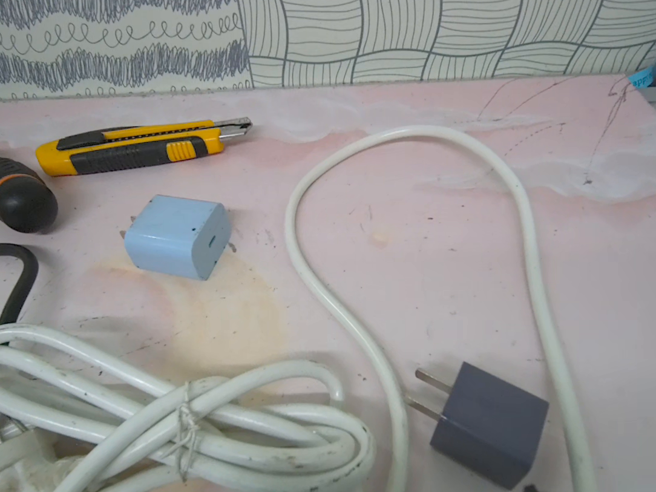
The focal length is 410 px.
If the photo were a map with north at the top, would the light blue adapter at x=177, y=236 be south of the grey adapter at x=488, y=433?
1. no
2. yes
1
If this photo is mirrored horizontally, which side of the grey adapter at x=488, y=433 will the light blue adapter at x=177, y=236 be on, left or right?
1. right
2. left
1
In the camera's image, would moving the grey adapter at x=488, y=433 straight to the right head it toward the light blue adapter at x=177, y=236?
1. no
2. yes
1
